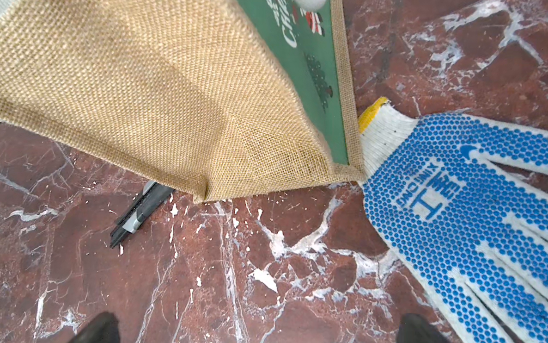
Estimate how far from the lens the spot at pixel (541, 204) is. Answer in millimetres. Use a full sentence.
Measured from the camera, the spot at pixel (541, 204) is 241 millimetres away.
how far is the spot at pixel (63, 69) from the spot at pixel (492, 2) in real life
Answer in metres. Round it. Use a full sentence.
Measured in 3D, the distance from the spot at pixel (492, 2) to the spot at pixel (63, 69) is 0.36 metres.
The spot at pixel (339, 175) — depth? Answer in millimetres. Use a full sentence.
The spot at pixel (339, 175) is at a depth of 288 millimetres.
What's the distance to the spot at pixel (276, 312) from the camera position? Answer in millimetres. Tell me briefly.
The depth of the spot at pixel (276, 312) is 293 millimetres.
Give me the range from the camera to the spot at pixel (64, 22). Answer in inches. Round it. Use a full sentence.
In camera coordinates, the spot at pixel (64, 22) has a depth of 6 inches.
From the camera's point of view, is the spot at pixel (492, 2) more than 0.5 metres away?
No
